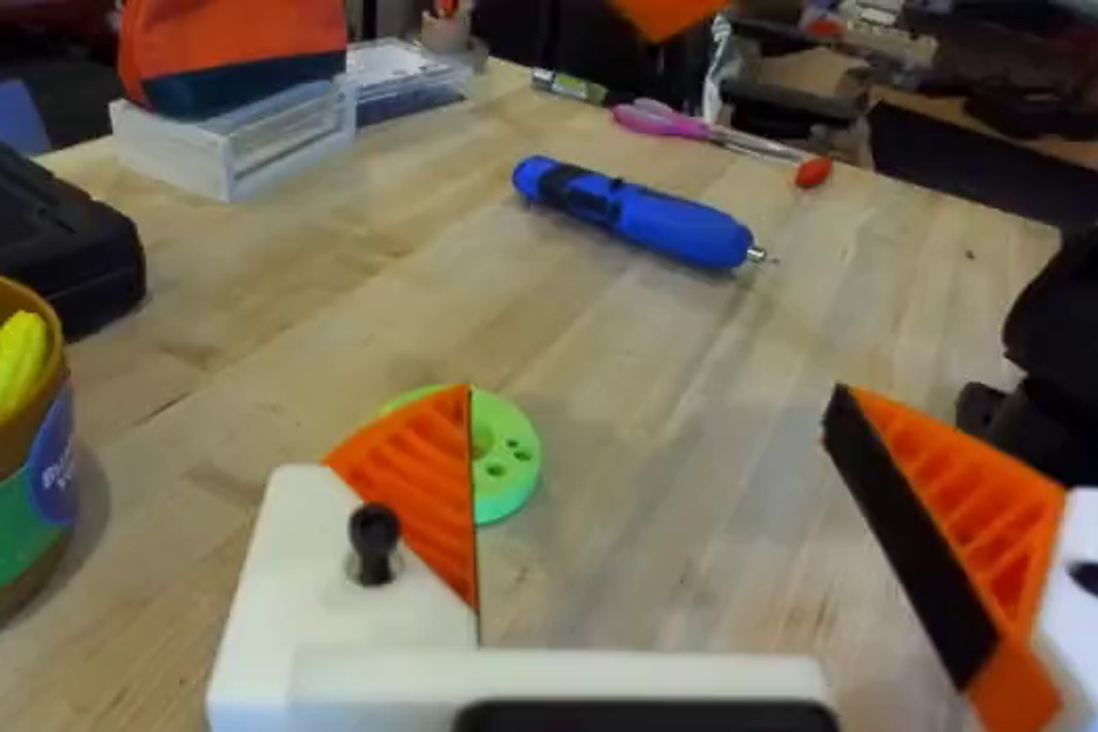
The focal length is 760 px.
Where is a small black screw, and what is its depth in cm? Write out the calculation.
Pixel: (376, 524)
Opposite edges: (374, 503), (374, 584)
Size in pixels = 584 - 503 = 81 px
Actual size ≈ 1.5 cm
Depth = focal length · actual size / size in pixels = 760 · 1.5 / 81 = 14.1 cm
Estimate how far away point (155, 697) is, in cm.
28.6
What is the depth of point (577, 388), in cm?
46.6
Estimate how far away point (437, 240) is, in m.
0.59
